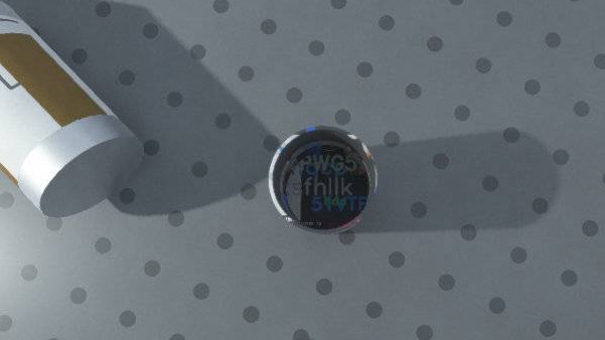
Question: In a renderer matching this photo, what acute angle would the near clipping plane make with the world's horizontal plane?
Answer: 11 deg

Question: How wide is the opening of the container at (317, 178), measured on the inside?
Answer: 5 cm

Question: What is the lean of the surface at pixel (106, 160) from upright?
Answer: 0 deg

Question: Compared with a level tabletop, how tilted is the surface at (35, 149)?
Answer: 4 deg

